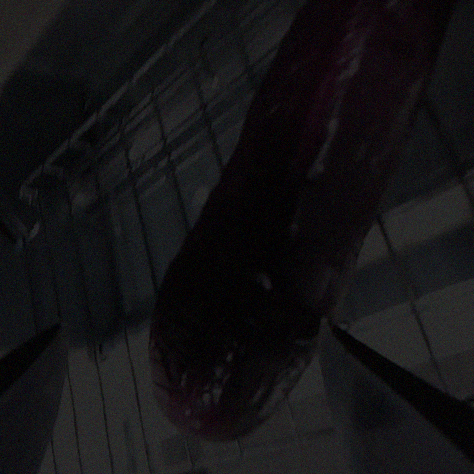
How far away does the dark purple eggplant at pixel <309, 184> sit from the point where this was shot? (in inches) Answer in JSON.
{"result_in": 5.2}
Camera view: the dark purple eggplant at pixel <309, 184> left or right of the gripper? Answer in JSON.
{"result": "right"}
